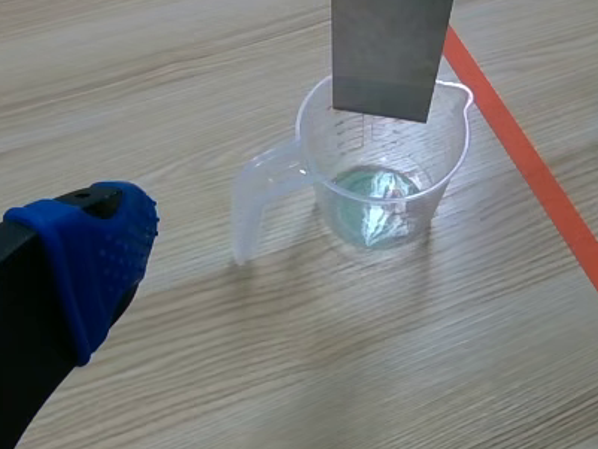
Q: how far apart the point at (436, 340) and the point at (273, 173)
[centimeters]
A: 14 cm
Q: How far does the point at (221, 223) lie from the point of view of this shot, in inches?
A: Maybe 15 in.
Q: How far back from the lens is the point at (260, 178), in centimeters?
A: 32 cm.
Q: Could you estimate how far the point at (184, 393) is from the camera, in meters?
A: Close to 0.34 m.
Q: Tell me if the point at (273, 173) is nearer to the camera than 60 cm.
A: yes
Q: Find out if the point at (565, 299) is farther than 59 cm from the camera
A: no
